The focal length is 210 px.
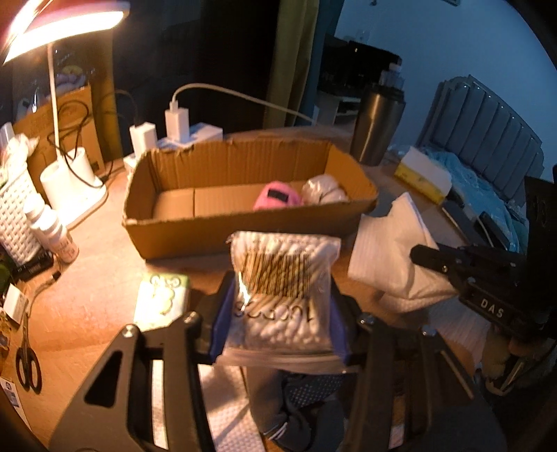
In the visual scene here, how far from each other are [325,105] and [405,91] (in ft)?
3.577

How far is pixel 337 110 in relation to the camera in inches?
40.82

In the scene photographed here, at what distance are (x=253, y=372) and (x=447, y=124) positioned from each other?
221.3 cm

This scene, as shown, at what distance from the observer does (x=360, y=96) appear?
1.139 meters

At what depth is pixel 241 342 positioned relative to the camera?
9.1cm

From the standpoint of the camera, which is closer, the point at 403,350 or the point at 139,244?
the point at 403,350

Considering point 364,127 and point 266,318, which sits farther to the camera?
point 364,127

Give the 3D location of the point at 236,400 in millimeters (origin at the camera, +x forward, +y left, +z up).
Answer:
(121, 31, -135)

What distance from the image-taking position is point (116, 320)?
5.69 inches

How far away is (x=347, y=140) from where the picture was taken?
48.3 centimetres

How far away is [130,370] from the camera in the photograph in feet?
0.142

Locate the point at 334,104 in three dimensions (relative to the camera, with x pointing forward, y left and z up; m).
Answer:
(1.010, -0.315, 0.666)

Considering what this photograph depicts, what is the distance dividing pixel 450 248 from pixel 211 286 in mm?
230

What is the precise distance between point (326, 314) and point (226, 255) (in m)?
0.144

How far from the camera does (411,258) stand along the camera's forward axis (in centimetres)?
16.4

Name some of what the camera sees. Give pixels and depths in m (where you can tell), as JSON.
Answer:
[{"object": "green-and-white tissue pack", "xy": [161, 300], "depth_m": 0.148}, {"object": "white cloth", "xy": [229, 411]}, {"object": "open cardboard box", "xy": [243, 226], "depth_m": 0.185}]

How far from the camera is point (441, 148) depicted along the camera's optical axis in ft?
4.809

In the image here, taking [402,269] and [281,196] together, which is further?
[281,196]
